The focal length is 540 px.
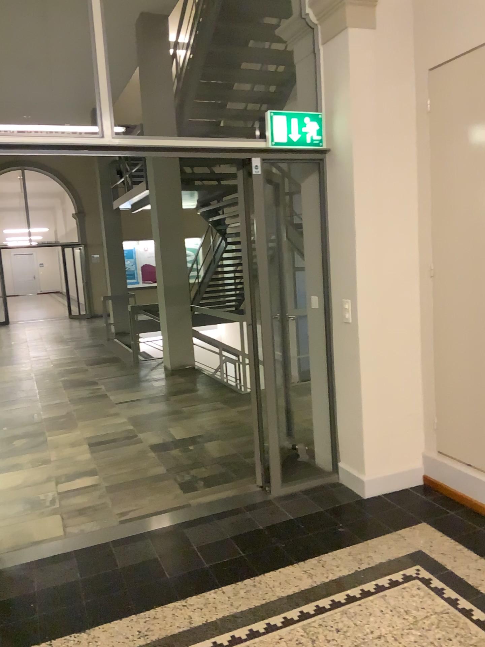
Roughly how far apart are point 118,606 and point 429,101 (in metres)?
3.11

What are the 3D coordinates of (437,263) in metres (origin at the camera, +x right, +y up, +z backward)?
(1.18, 0.32, -3.24)

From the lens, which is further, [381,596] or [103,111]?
[103,111]

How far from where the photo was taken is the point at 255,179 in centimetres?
320

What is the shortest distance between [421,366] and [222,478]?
155 centimetres

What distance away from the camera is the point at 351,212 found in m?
3.18

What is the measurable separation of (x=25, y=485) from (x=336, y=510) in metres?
2.20

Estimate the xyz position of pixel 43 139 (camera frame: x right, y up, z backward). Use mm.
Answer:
(-1012, 904, -2734)

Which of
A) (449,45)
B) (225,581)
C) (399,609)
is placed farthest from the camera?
(449,45)

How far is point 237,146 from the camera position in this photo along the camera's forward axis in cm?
315

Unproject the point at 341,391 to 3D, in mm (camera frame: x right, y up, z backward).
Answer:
(641, -485, -3455)

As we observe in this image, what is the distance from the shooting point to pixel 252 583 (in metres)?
2.50

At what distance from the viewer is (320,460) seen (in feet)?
12.2

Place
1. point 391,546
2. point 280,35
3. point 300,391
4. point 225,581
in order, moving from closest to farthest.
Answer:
1. point 225,581
2. point 391,546
3. point 280,35
4. point 300,391

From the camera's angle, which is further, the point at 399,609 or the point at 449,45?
the point at 449,45

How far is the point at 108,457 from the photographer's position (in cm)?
422

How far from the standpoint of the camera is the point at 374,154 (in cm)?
316

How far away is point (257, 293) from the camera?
3371mm

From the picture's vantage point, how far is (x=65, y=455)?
171 inches

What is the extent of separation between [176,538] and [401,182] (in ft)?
8.05

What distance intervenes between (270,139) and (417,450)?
216 cm

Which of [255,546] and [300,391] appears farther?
[300,391]

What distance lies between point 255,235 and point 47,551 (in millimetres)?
2126
